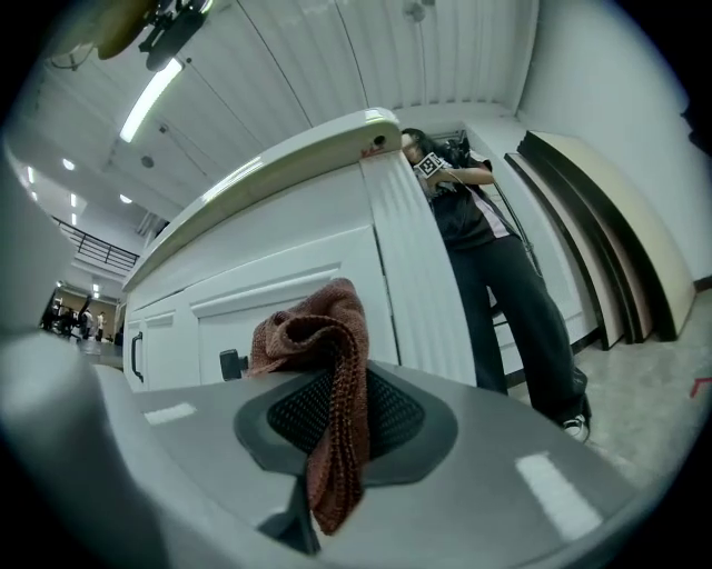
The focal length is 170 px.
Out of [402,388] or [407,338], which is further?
[407,338]

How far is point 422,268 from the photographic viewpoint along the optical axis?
122 millimetres

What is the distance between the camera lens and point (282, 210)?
7.07 inches

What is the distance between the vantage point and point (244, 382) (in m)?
0.06

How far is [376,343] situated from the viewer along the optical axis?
117mm

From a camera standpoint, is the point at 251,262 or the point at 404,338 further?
the point at 251,262

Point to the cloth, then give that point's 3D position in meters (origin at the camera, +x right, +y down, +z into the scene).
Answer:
(347,383), at (-0.005, 0.063, 0.092)

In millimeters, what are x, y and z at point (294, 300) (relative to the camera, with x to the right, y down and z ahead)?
(-56, 19, 147)

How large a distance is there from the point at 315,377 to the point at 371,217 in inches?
5.17

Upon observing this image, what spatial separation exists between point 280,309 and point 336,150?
0.18 m

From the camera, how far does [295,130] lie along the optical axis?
63.46 inches

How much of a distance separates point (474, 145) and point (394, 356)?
2.20m

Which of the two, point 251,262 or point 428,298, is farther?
point 251,262

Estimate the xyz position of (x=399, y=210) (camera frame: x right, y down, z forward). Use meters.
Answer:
(0.039, -0.061, 0.139)

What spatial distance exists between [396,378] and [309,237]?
138 millimetres

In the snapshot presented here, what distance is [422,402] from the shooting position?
5.6cm

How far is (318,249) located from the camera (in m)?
0.15

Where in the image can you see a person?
[496,261]

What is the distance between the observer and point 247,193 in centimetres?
18.6
